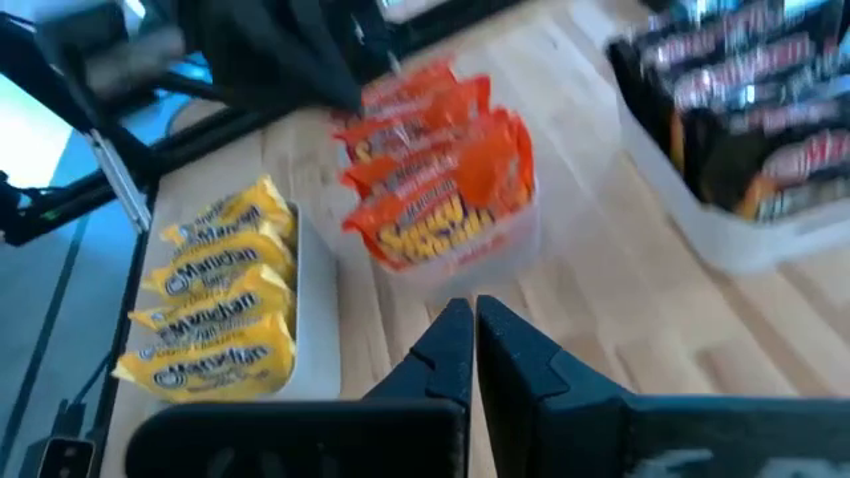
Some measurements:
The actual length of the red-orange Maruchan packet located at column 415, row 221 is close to 13.6 centimeters.
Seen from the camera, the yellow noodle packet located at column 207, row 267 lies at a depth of 37.1 centimeters.
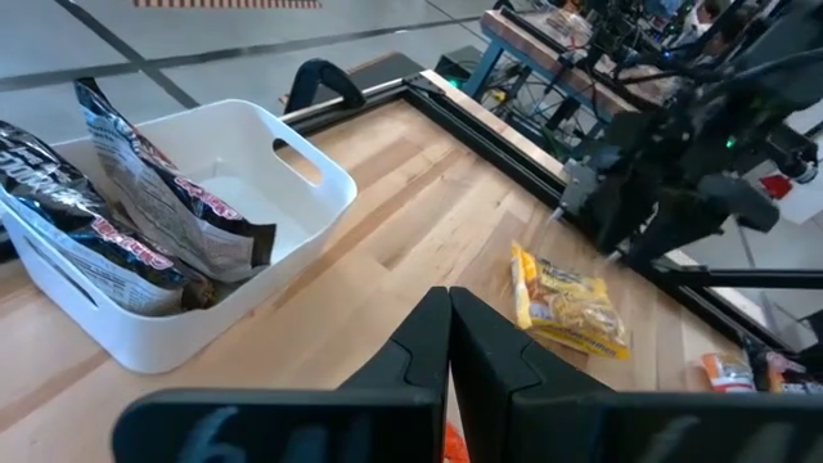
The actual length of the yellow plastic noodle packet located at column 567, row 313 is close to 13.7 centimeters.
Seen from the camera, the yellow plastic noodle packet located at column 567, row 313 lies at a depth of 42.7 centimeters.
